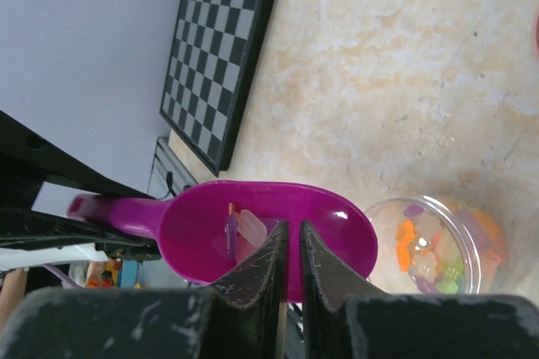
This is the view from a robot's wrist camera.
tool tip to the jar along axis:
2.5 centimeters.
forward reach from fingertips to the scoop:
2.1 centimeters.
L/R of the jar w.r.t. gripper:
Right.
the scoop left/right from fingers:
Left 6.5 centimeters.
